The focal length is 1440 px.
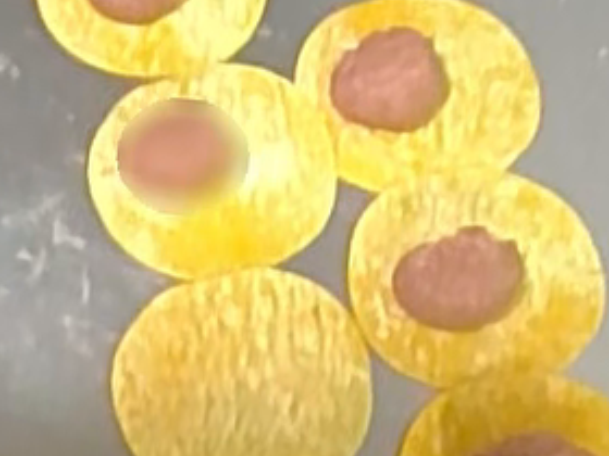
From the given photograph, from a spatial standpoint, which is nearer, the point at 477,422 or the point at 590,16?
the point at 477,422

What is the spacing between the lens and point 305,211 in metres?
0.503

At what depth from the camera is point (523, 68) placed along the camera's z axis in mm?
531

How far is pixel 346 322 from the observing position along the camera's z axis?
1.614 ft

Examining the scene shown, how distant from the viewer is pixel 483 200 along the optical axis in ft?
1.684

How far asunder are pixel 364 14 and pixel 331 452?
16.2 centimetres

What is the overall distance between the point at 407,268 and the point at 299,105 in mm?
77

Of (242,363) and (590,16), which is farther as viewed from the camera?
(590,16)

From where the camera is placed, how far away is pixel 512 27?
0.538 m

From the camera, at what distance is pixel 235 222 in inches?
19.76

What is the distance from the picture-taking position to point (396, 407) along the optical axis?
0.484 meters

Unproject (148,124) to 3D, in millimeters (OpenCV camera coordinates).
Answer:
(-54, -36, 496)

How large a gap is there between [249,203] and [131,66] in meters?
0.069

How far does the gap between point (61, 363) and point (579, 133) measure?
0.672 feet

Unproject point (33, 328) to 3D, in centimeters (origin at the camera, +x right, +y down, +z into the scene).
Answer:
(-9.2, 3.5, 48.4)

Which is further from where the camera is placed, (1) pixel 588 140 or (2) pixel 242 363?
(1) pixel 588 140

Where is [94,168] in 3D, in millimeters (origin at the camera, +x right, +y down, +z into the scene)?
(-74, -21, 505)

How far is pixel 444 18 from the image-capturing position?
1.744 feet

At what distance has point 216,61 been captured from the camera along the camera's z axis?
525mm

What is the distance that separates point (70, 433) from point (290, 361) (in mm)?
78

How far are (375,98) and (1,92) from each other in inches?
5.30
